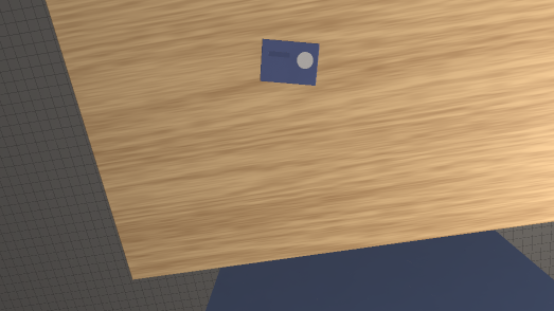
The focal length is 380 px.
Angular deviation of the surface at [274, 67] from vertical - 90°
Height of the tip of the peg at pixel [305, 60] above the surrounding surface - 15 mm
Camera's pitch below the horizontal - 76°
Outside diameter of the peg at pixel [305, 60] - 18 mm
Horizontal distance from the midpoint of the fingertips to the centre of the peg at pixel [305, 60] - 104 mm
